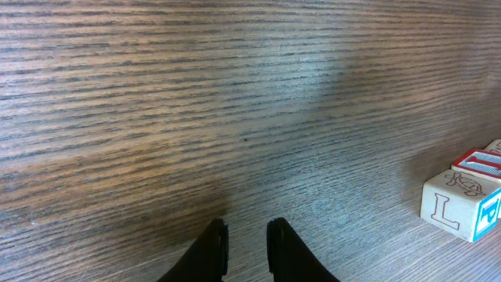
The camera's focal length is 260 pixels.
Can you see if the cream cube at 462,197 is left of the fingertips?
No.
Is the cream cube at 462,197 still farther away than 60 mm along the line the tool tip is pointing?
No.
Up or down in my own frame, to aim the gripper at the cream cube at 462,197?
Down.
